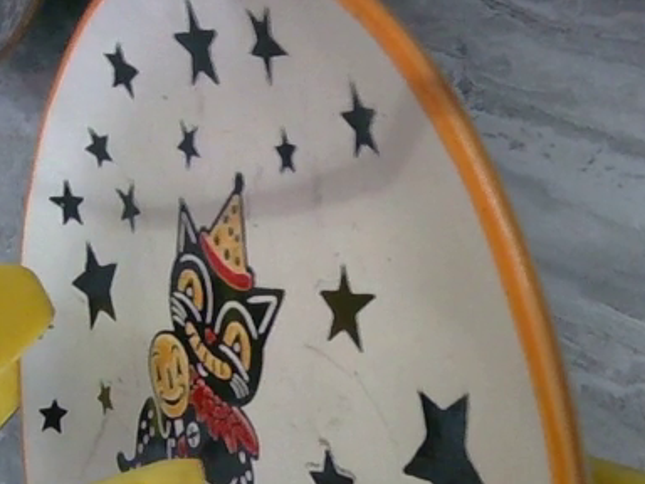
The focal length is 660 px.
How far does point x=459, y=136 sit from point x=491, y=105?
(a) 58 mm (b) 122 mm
a
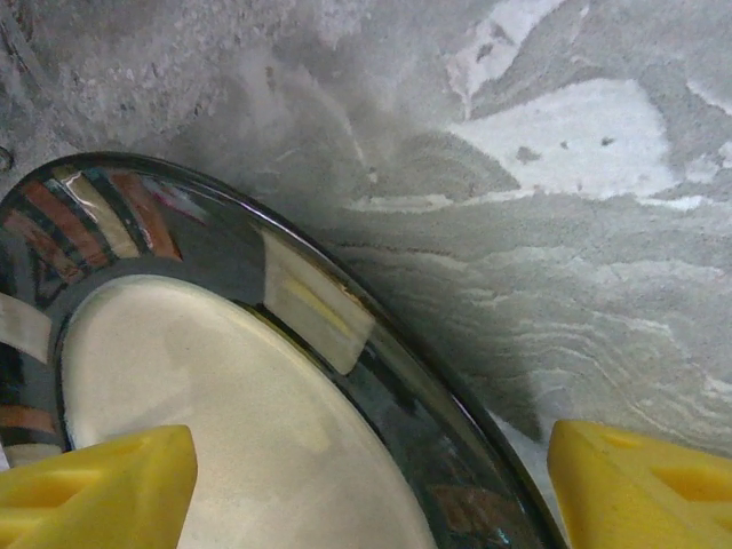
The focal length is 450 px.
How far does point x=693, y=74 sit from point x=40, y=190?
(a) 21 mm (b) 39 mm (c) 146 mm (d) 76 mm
c
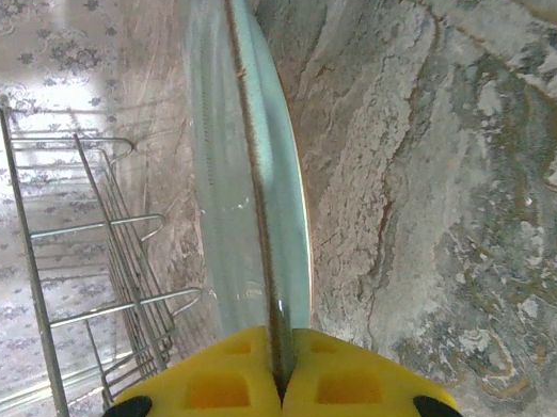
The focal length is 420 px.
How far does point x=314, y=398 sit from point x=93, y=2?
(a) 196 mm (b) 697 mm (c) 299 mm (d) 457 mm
d
